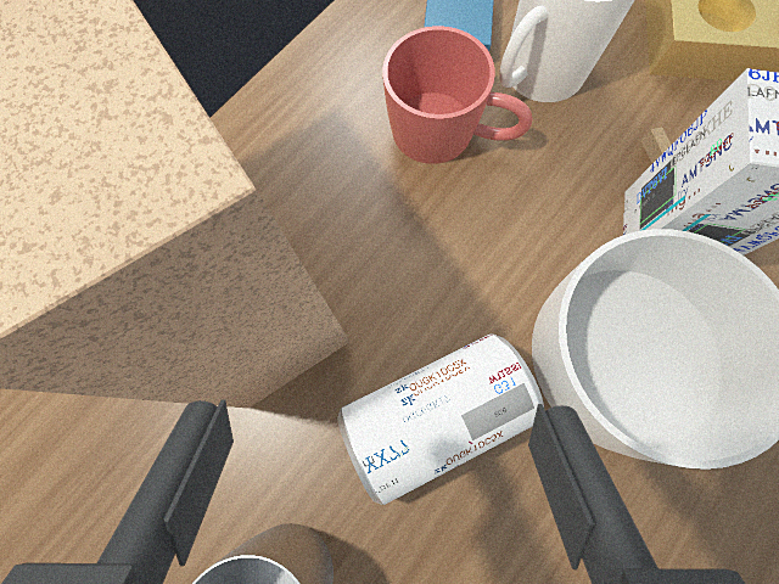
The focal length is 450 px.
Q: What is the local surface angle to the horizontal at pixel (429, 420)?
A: 2°
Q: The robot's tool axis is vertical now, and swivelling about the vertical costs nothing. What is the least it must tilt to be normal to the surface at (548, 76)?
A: 87°
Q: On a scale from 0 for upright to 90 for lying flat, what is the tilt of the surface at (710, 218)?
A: 0°
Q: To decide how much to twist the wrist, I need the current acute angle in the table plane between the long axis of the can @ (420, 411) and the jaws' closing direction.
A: 27°
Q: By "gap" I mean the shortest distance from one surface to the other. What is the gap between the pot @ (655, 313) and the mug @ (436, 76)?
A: 11 centimeters
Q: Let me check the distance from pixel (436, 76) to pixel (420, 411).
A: 28 centimeters
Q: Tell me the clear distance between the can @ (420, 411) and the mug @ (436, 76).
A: 15 centimeters
